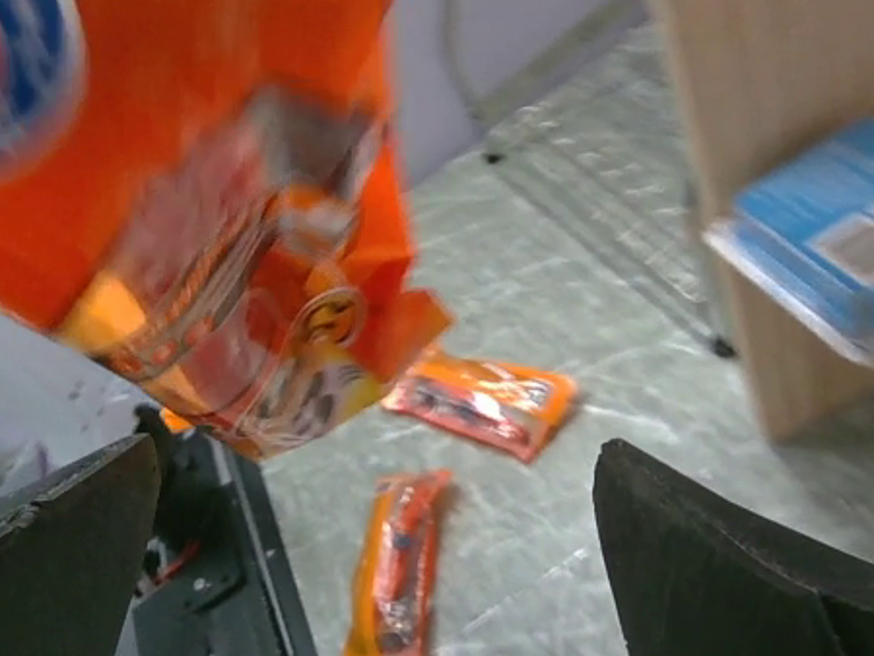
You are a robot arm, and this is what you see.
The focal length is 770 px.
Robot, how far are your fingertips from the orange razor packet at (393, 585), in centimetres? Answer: Right now, the orange razor packet at (393, 585) is 43.0 cm from the gripper tips.
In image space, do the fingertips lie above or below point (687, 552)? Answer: The fingertips appear above point (687, 552) in the picture.
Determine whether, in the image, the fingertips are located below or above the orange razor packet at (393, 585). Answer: The fingertips appear above the orange razor packet at (393, 585) in the image.
